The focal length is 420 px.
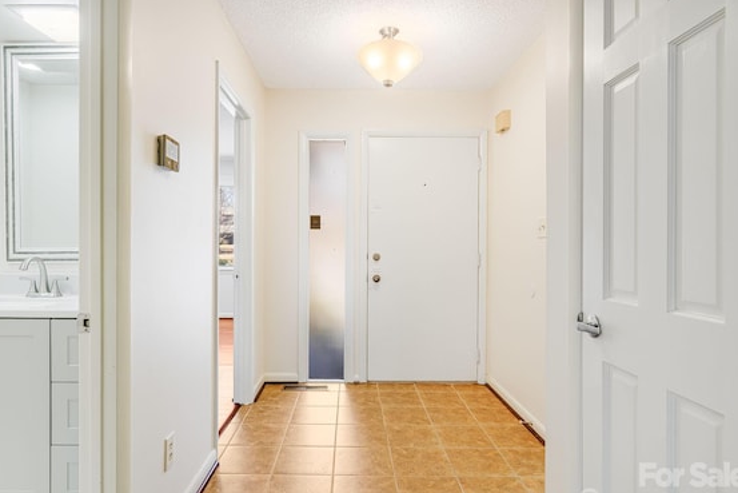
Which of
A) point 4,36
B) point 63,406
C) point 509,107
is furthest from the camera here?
point 509,107

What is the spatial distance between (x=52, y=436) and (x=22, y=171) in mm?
1311

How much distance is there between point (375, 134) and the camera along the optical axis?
3453 mm

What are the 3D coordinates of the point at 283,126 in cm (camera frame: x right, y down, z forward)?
(-71, -98, 343)

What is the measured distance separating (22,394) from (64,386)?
16 centimetres

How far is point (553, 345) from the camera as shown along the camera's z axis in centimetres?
144

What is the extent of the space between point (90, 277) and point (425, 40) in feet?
7.61

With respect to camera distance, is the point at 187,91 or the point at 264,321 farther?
the point at 264,321

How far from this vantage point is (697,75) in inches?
35.6

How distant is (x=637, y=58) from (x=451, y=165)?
245cm

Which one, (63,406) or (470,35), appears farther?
(470,35)

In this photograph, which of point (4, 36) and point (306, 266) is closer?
point (4, 36)

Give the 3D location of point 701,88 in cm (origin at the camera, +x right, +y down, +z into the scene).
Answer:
(67, -32, 89)

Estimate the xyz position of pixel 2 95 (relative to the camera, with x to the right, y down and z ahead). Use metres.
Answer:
(-1.79, -0.73, 1.98)

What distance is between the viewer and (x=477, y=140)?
11.6 ft

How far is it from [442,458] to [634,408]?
1.40 m

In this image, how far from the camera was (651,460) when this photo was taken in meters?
1.00

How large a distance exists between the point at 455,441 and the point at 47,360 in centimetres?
207

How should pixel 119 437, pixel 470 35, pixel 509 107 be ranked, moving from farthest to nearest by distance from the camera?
pixel 509 107 → pixel 470 35 → pixel 119 437

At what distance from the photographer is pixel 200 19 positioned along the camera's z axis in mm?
1956

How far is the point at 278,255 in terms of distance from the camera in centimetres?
340

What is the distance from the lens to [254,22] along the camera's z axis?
7.95 ft

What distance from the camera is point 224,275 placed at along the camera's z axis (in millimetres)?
6315
